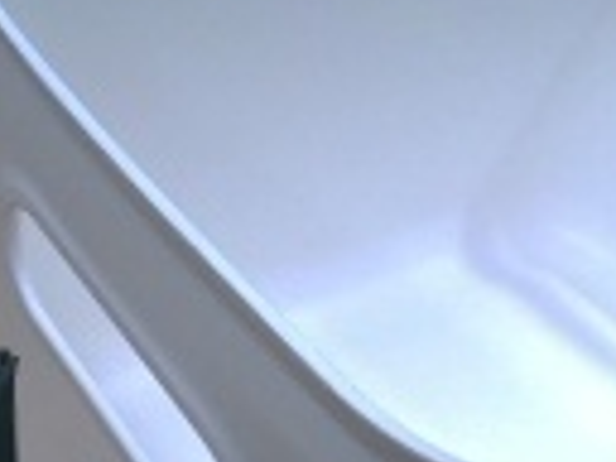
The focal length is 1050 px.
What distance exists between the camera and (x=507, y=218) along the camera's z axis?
1.301 feet

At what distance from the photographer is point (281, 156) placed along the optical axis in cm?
33.3

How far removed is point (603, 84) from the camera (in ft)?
1.266

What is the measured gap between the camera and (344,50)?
1.070 ft

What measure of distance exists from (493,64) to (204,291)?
22.7cm

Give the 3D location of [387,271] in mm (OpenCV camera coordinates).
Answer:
(27, 15, 375)

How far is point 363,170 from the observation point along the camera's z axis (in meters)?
0.355

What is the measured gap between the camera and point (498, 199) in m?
0.395

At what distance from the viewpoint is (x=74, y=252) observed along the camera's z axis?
203mm

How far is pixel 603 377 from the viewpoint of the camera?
35.8cm

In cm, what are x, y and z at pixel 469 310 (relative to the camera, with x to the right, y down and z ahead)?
(5.6, 2.9, 37.3)

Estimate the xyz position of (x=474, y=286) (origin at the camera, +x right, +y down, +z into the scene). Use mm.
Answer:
(59, 21, 384)

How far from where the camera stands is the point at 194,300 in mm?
166
